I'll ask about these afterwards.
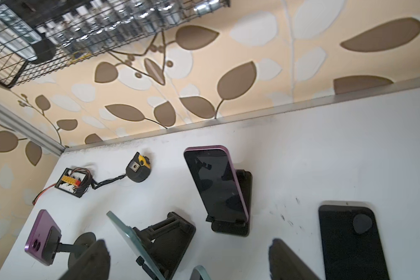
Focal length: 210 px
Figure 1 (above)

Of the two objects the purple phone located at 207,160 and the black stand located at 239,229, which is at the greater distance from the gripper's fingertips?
black stand
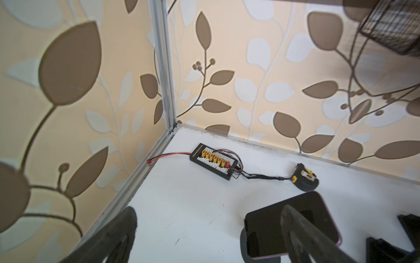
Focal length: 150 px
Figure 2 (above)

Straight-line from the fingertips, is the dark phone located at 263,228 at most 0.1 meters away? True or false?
false
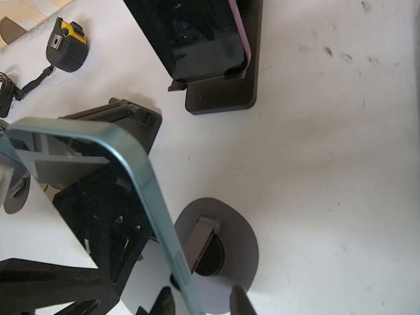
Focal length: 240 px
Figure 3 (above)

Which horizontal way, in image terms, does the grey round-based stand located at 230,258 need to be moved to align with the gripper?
left
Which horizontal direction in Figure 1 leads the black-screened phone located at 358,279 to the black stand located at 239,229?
left
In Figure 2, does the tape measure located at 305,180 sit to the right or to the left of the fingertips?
right
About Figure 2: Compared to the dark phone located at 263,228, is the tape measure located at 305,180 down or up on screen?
up
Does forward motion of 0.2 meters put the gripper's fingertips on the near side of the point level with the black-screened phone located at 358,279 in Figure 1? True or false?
false
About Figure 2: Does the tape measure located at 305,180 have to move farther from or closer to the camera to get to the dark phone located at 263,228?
closer
